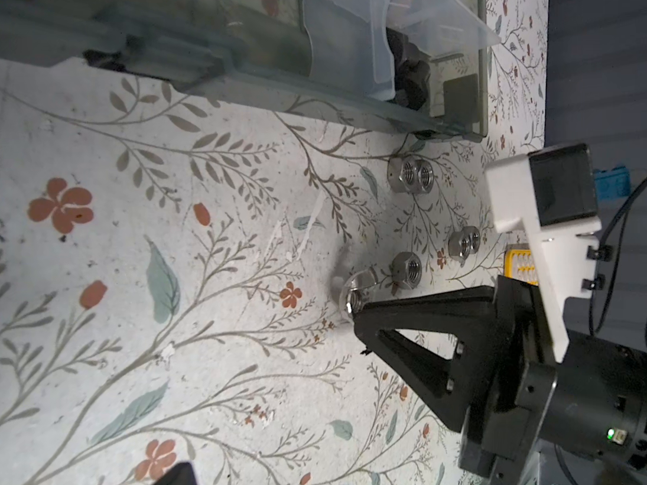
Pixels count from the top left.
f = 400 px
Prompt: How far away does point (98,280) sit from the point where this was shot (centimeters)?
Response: ~15.7cm

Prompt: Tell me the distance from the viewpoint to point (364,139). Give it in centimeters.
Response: ~26.7cm

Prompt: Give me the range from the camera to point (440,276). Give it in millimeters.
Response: ~348mm

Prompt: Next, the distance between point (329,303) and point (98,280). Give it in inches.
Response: ~4.7in

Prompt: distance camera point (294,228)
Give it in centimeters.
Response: ~22.2cm

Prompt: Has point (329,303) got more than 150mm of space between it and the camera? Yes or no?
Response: yes

